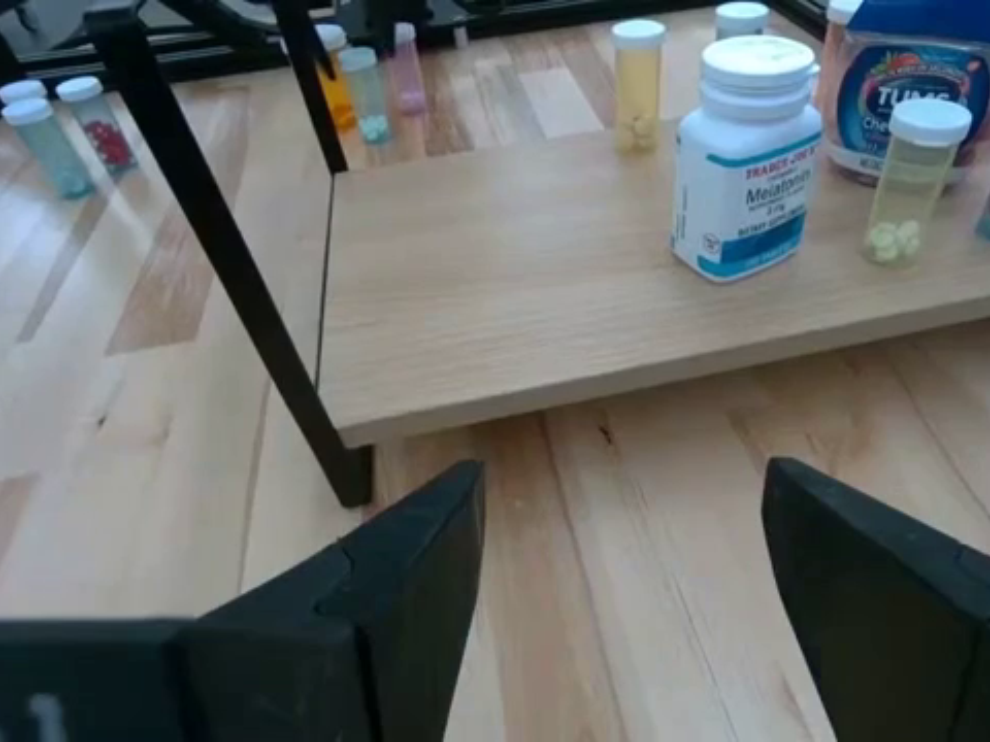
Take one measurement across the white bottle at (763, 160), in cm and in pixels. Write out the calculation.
Actual size ≈ 5.2 cm
Endpoints: (678, 155), (814, 163)
Apparent size = sqrt((814 - 678)^2 + (163 - 155)^2) = 136 px
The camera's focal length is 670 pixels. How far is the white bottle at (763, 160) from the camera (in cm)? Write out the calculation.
Distance from the camera = focal length * actual size / apparent size = 670 * 5.2 / 136 = 25.6 cm
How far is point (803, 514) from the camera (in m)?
0.09
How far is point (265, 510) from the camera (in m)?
0.27
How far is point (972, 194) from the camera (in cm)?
31.5
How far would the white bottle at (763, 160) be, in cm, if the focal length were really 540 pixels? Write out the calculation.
Distance from the camera = focal length * actual size / apparent size = 540 * 5.2 / 136 = 20.6 cm
